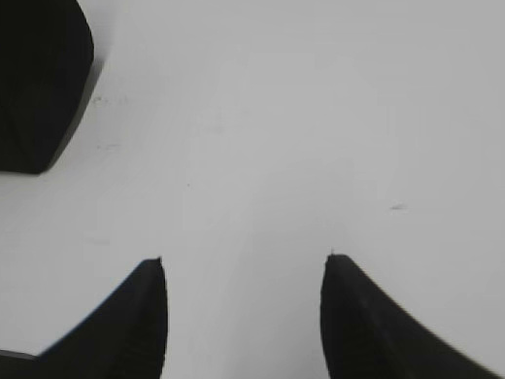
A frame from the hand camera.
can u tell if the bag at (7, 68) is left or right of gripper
left

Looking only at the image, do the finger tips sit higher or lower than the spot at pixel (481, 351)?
higher

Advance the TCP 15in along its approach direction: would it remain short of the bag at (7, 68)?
nope

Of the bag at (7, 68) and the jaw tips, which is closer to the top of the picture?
the bag at (7, 68)

